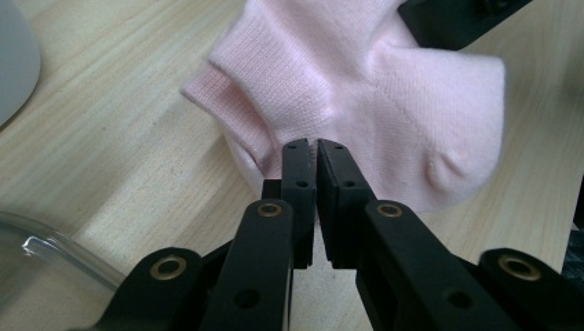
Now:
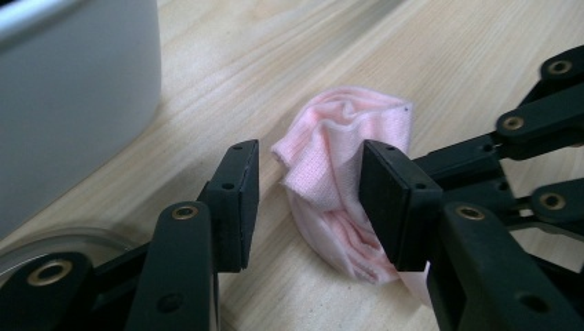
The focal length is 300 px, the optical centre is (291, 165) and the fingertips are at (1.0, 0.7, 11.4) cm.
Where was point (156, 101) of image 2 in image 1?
[38, 67]
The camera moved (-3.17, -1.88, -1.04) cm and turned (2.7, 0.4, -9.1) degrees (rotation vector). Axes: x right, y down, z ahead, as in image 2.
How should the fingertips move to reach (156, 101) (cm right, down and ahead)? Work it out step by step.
In image 1: (38, 67)
Lens distortion: small
With the camera's turn undone = (38, 67) rotated by (-2.7, -0.4, 9.1) degrees = (56, 44)
Disparity in x = 56 - 156 = -100 px
Pixels from centre = 56 - 291 = -235 px
Depth = (focal length · move right - pixels from centre · move ahead) / disparity = (300 · (-3.17) - (-235) · (-1.04)) / (-100) = (-951 - 244.4) / (-100) = -1195.4 / (-100) = 12.0 cm
Right of the camera = (x - centre x) · depth / focal length = (156 - 291) · 12.0 / 300 = -5.4 cm
Down from the camera = (y - centre y) · depth / focal length = (101 - 165) · 12.0 / 300 = -2.6 cm
From the fingertips = (right, down, depth) - fingertips = (-5.4, -2.6, 12.0) - (1.0, 0.7, 11.4) = (-6.4, -3.3, 0.6) cm
Between the fingers? no
